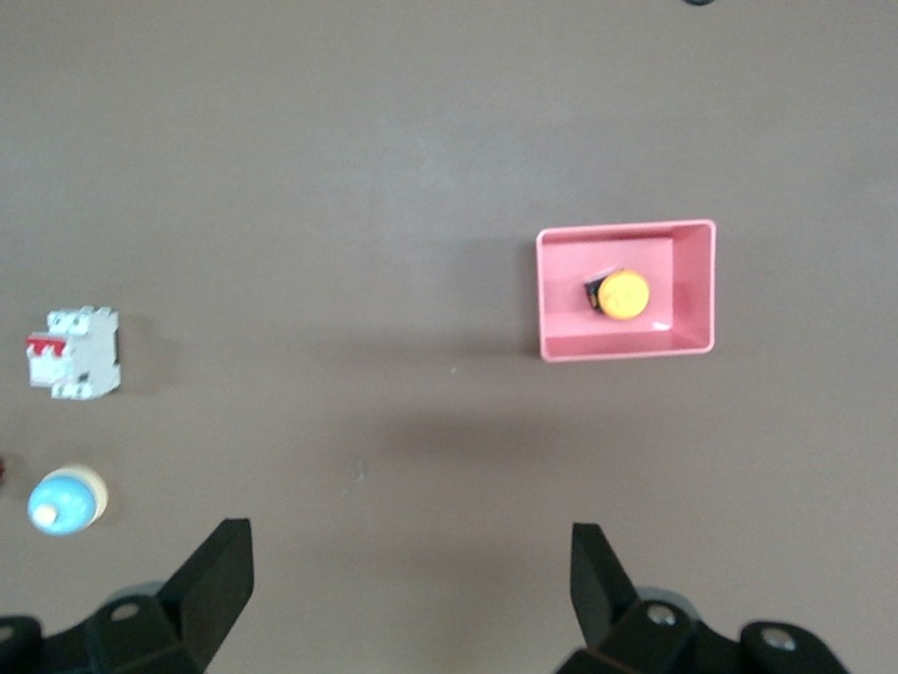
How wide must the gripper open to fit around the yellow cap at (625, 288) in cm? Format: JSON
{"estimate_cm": 4.1}
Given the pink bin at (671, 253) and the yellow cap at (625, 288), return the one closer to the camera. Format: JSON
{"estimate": "yellow cap"}
